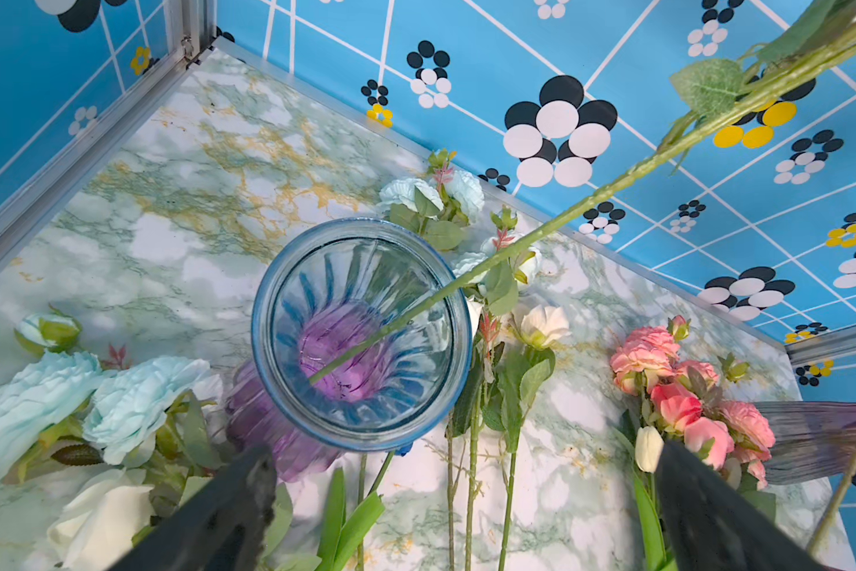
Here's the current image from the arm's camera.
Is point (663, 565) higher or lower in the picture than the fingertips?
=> Lower.
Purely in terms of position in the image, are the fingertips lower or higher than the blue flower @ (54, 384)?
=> Lower.
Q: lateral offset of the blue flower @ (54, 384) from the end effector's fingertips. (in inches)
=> 9.6in left.
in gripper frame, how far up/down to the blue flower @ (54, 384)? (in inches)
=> 3.6in down.
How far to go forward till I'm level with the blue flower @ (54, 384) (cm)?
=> 11.1cm.
